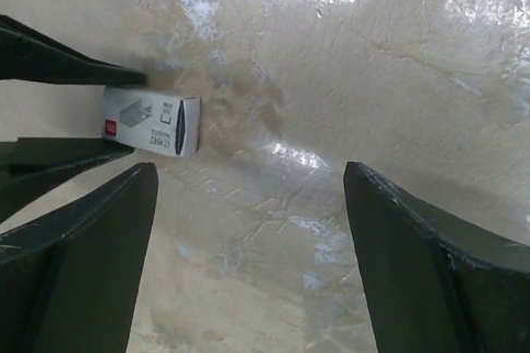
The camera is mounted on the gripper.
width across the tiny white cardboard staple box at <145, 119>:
3.1 cm
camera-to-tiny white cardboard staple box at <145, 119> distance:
22.3 cm
